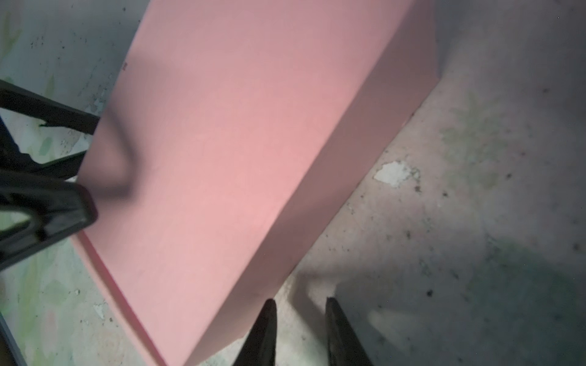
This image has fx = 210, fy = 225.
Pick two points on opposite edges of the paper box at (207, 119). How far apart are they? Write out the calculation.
Real span ~ 11.8 cm
Opposite edges: (126, 57), (334, 216)
Apparent span = sqrt((334 - 126)**2 + (216 - 57)**2) = 262 px
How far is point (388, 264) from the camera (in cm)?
9.1
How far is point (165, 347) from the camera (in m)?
0.078
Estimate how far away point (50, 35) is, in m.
0.212
